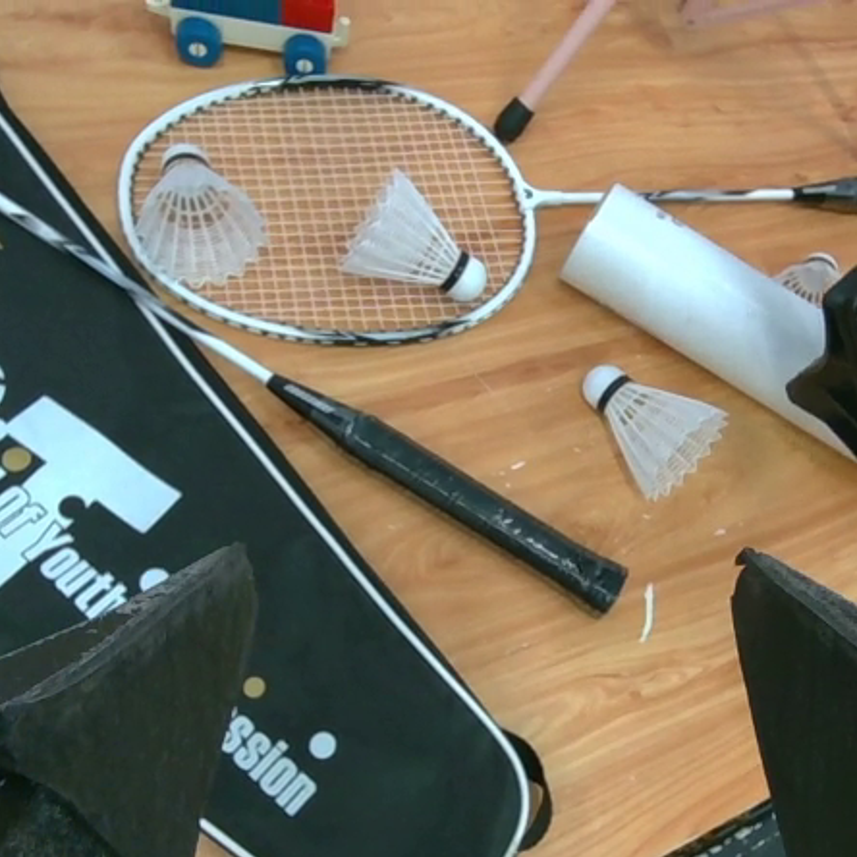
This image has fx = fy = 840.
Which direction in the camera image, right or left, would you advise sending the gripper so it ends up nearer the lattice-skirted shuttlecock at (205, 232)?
Left.
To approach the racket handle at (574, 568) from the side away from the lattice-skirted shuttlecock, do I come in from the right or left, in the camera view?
Right.
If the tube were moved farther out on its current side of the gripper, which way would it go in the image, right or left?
Right.
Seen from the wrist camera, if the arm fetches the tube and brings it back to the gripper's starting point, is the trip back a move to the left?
Yes.
